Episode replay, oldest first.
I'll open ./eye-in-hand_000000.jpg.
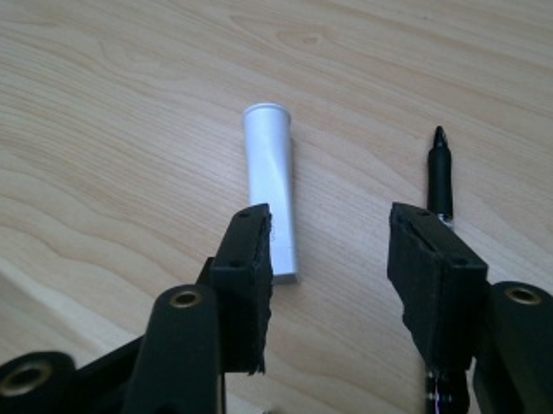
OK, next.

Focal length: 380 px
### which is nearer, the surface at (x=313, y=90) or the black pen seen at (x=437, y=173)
The closer one is the black pen seen at (x=437, y=173).

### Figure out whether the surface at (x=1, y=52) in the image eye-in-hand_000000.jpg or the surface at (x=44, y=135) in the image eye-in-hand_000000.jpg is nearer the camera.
That would be the surface at (x=44, y=135) in the image eye-in-hand_000000.jpg.

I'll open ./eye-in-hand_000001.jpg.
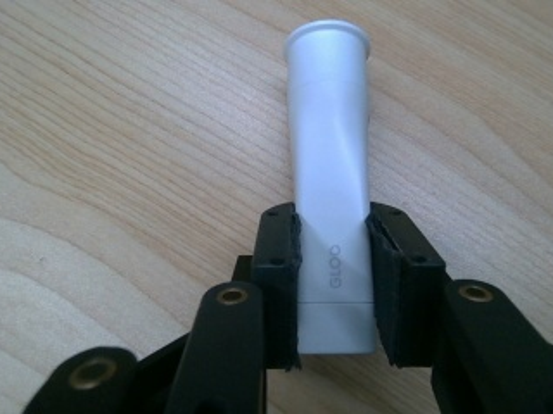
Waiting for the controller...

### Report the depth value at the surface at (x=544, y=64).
Depth: 5.0 inches.

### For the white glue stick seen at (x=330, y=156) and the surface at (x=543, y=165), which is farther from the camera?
I think the surface at (x=543, y=165).

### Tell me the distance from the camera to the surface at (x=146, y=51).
The surface at (x=146, y=51) sits about 5.3 inches away.

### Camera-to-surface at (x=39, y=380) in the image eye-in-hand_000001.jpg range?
4.2 inches or so.

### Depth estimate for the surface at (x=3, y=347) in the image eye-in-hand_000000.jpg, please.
About 7.1 inches.

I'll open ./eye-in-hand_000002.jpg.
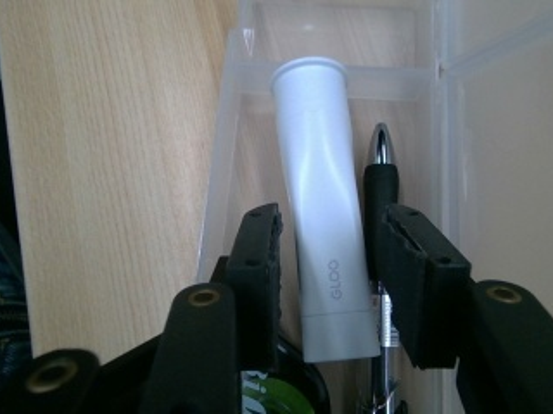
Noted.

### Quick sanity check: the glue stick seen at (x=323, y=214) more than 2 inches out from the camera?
yep

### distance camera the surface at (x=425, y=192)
Around 5.2 inches.

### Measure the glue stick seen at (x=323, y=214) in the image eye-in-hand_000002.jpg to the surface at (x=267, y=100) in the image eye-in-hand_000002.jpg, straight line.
Roughly 2.5 inches in a straight line.

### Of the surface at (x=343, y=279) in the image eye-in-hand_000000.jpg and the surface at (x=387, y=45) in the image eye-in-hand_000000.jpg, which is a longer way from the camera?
Probably the surface at (x=387, y=45) in the image eye-in-hand_000000.jpg.

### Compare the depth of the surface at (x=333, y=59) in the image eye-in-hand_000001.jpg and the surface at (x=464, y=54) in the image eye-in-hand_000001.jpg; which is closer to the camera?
Pretty sure it's the surface at (x=333, y=59) in the image eye-in-hand_000001.jpg.

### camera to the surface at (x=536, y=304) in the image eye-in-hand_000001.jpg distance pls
4.2 inches, roughly.

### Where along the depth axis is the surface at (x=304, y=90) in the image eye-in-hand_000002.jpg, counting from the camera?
I'd say 4.7 inches.

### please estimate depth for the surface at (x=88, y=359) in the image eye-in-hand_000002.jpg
I'd estimate 2.3 inches.

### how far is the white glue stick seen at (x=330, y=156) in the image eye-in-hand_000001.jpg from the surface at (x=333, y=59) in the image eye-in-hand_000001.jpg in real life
Just about 1.0 inches.

